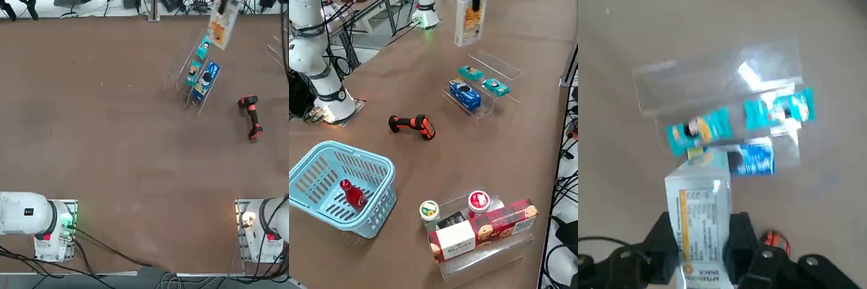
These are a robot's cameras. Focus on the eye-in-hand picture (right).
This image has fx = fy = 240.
Estimate the true distance between the point at x=596, y=61 and the point at x=672, y=129. (in centimeters)
=> Approximately 30.1 cm
Estimate the true distance between the point at x=596, y=39 and the point at x=838, y=185. (in centimeters)
=> Approximately 67.2 cm
Estimate the true distance between the point at x=850, y=10 and the point at x=588, y=114. (in centimeters)
=> Approximately 65.1 cm
Please report the distance between the lens and the point at x=596, y=39. (in centimeters)
=> Approximately 58.2 cm
